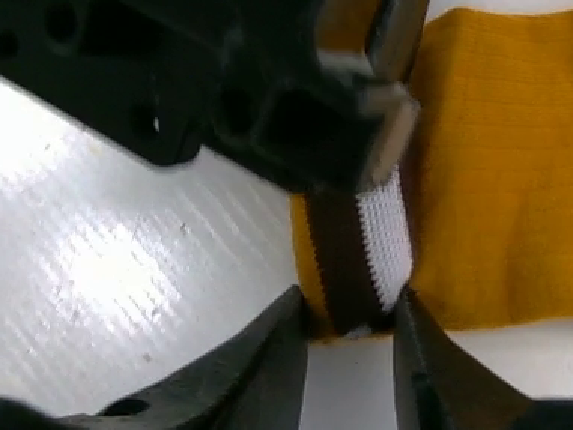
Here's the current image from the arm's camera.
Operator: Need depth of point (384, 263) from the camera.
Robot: ~0.13 metres.
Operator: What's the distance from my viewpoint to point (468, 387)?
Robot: ~0.08 metres.
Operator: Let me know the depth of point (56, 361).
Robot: ~0.16 metres.
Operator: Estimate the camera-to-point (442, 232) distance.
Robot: ~0.15 metres.
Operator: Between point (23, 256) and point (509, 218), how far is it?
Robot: ~0.12 metres.
